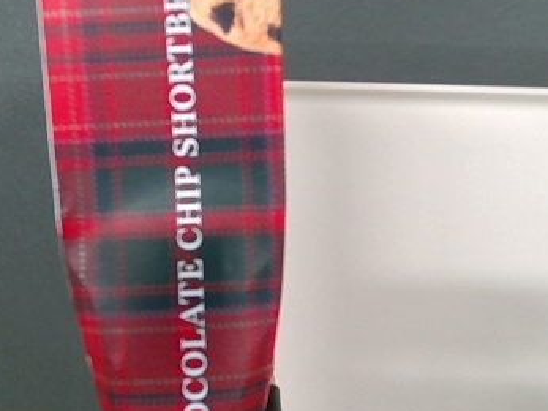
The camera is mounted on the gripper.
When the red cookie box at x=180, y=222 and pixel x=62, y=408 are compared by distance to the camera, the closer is the red cookie box at x=180, y=222.
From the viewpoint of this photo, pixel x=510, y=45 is 11.3 inches away.
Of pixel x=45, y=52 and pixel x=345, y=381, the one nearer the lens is pixel x=45, y=52.
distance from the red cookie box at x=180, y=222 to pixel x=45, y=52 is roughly 1.4 inches
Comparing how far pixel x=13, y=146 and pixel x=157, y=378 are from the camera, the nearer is pixel x=157, y=378.
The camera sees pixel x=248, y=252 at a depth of 4.1 inches.
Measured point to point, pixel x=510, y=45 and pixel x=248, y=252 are 9.1 inches apart.
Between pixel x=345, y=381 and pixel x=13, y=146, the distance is 7.6 inches.
